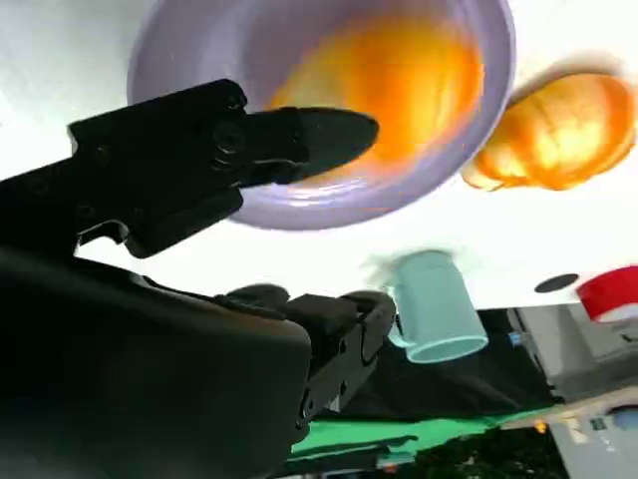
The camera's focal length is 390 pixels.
depth of the plate at column 329, row 205 29 cm
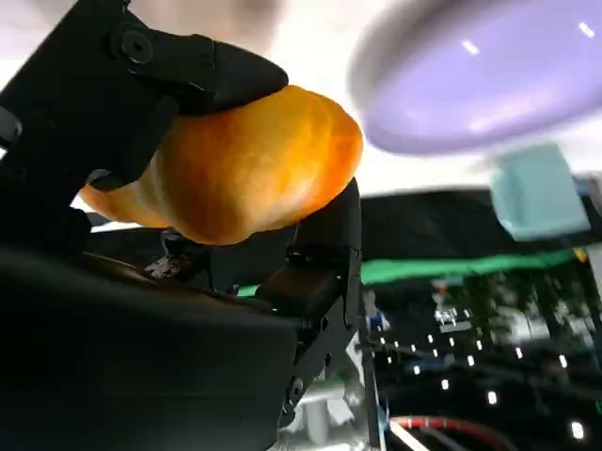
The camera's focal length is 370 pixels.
depth of pixel column 571, row 321 374 cm
